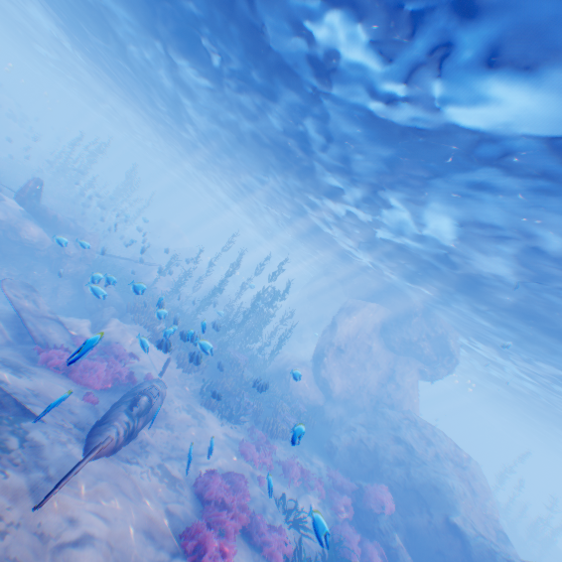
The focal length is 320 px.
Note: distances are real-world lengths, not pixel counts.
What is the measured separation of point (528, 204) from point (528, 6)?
5443 millimetres

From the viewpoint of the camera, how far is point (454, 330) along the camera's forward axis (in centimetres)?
2678

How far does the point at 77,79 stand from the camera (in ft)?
123

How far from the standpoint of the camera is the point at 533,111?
6.89 meters

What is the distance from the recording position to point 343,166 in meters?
14.3

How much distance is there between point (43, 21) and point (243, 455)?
35.4 m

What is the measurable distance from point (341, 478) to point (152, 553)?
1154 cm

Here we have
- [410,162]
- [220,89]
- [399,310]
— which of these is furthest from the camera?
[399,310]

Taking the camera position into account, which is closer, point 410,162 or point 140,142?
point 410,162

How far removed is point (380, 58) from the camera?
26.5 feet

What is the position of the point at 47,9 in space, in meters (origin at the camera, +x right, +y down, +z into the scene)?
(-16.49, -19.15, 21.56)

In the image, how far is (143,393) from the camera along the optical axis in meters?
11.0

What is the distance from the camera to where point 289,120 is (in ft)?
45.2

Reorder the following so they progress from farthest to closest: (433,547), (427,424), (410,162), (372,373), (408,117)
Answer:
(372,373), (427,424), (433,547), (410,162), (408,117)

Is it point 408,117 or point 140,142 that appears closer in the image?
point 408,117

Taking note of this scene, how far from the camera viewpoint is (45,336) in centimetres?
1071

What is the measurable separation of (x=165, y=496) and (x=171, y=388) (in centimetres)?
693

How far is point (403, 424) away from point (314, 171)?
16.2 m

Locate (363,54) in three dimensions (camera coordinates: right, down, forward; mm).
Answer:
(2149, -5915, 8277)

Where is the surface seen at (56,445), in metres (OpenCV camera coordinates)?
(-4.16, 3.03, 5.76)

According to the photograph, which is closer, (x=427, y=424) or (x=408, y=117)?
(x=408, y=117)

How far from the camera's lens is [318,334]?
4365cm

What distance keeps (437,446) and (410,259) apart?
11119 millimetres
